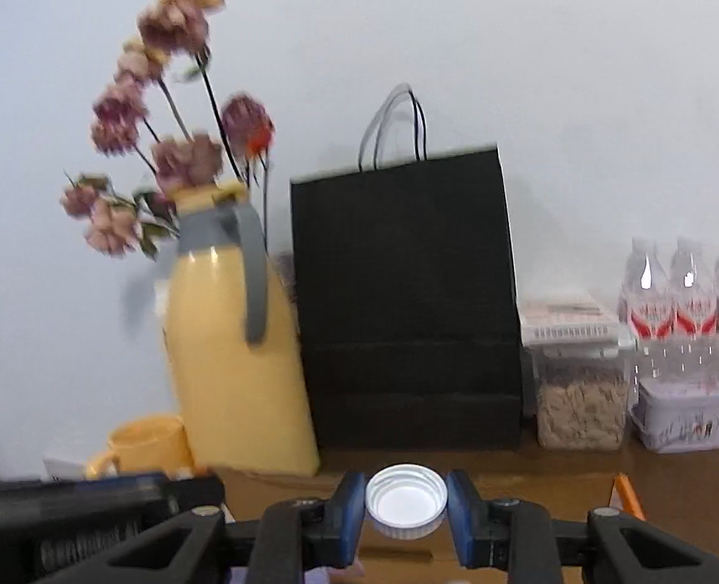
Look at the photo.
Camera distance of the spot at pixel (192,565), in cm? 6.3
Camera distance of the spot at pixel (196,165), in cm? 48.2
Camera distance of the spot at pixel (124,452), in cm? 42.3
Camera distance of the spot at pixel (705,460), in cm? 34.8
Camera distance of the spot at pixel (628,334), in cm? 39.5
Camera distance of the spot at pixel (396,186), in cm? 50.2
